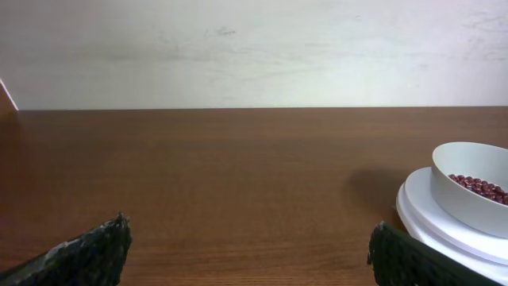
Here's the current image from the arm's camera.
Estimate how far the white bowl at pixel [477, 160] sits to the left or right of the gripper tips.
My estimate is 27.6 centimeters to the right.

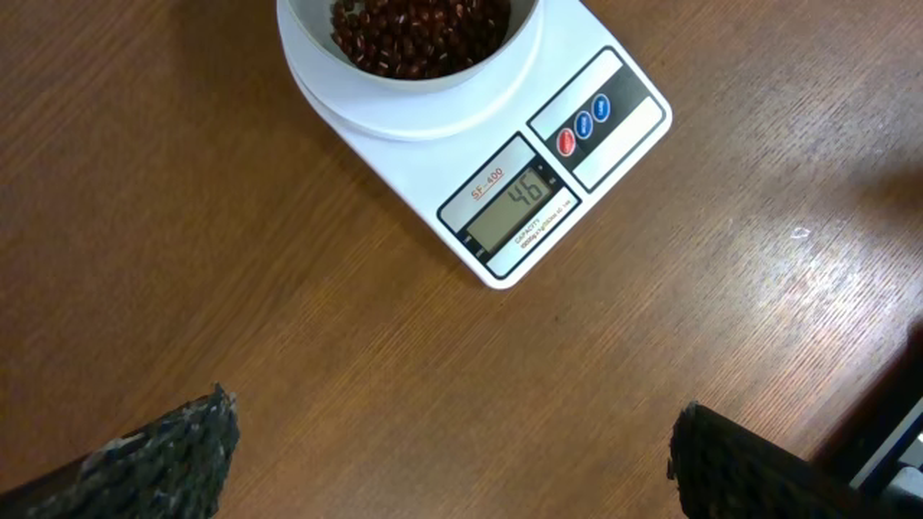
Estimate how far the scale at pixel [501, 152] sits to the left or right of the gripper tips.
My estimate is 2.2 centimeters to the right.

